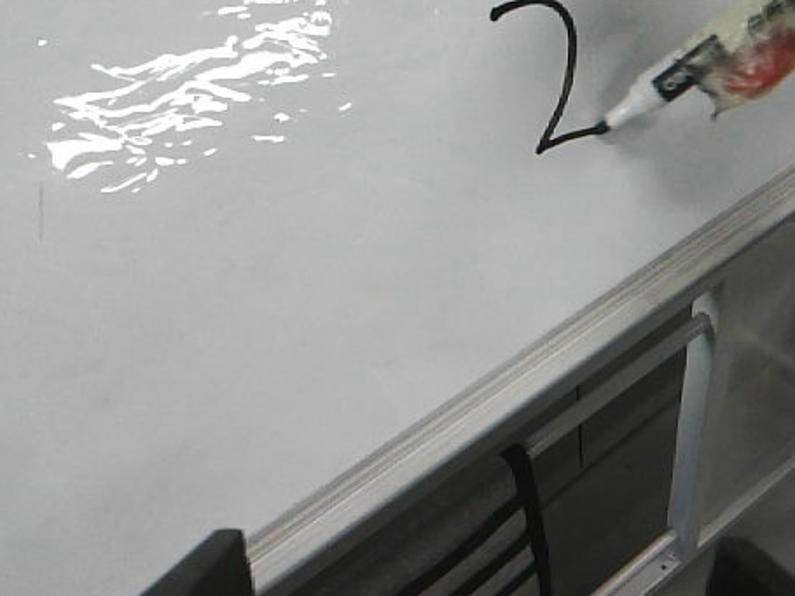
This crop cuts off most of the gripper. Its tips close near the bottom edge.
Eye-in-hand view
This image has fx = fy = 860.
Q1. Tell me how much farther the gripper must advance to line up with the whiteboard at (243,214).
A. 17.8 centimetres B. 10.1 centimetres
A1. A

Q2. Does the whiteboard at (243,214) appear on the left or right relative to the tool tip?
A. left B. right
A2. A

